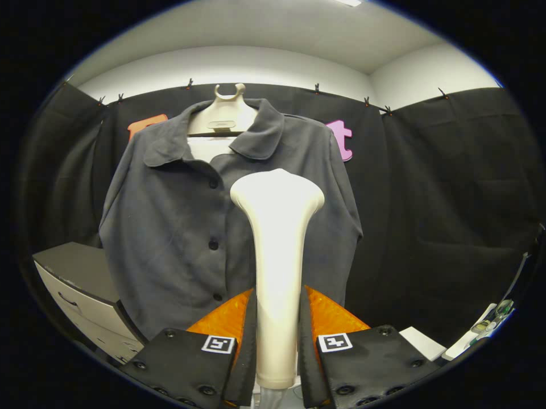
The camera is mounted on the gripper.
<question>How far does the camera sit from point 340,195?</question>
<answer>0.275m</answer>
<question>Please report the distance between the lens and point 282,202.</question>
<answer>0.149m</answer>
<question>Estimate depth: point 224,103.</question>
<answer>0.316m</answer>
